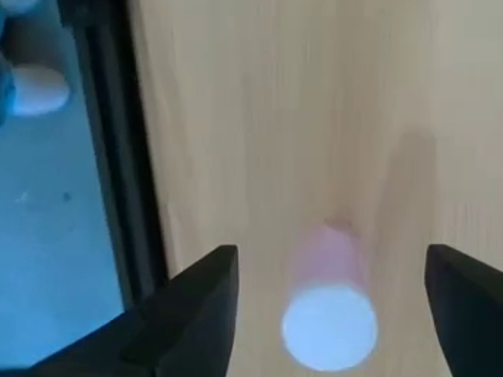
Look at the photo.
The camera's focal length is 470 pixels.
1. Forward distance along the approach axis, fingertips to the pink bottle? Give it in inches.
0.6 in.
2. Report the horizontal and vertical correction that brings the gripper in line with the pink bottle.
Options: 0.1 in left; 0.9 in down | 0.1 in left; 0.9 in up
0.1 in left; 0.9 in down
